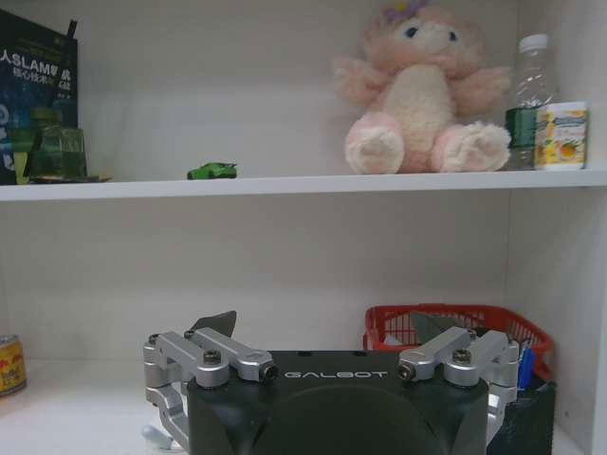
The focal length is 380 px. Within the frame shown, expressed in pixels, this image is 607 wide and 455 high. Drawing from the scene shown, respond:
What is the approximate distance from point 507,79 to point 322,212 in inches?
13.32

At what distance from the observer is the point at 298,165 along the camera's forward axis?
2.154 ft

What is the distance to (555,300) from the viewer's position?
51.0cm

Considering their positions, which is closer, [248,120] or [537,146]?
[537,146]

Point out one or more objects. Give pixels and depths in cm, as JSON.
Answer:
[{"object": "tiny green toy car", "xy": [211, 171], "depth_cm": 49.8}, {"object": "green label", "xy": [522, 128], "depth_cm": 49.3}]

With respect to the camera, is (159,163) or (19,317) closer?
(159,163)

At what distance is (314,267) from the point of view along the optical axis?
0.678 metres

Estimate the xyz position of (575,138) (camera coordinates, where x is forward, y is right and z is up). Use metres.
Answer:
(0.436, 0.319, 0.111)

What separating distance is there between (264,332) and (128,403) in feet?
0.811

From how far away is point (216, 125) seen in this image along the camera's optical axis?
65.9 centimetres

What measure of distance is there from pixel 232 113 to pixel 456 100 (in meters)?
0.365

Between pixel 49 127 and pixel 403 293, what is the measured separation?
63.0 centimetres

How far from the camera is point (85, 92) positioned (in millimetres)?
668

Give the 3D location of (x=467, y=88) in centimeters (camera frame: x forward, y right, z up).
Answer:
(51.5, 22.6, 20.1)

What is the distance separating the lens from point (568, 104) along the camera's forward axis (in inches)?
17.04

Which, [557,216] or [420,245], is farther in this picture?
[420,245]

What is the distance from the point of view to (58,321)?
0.733 metres

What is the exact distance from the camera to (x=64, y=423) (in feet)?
1.784
